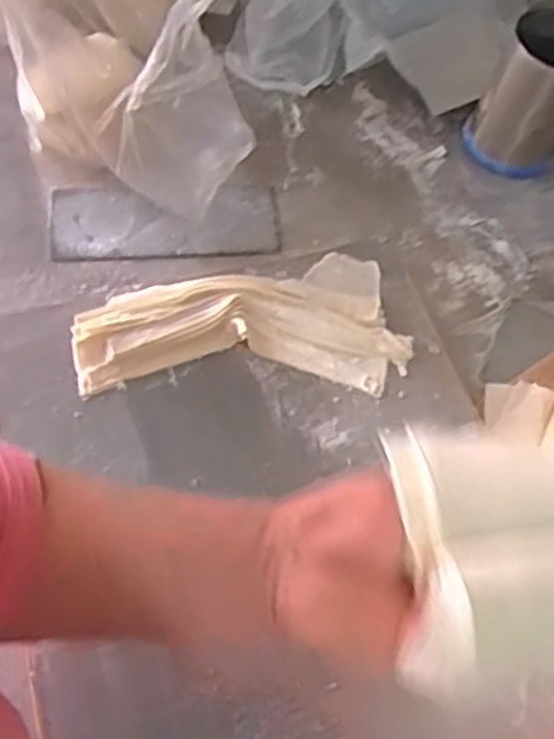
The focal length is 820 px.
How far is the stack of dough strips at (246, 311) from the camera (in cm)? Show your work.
Edges: (70, 339), (411, 337)
True size ~ 26.0 cm
Size in the image = sqrt((411 - 70)**2 + (339 - 337)**2) = 341 px
Distance = focal length * true size / size in the image = 820 * 26.0 / 341 = 62.5 cm
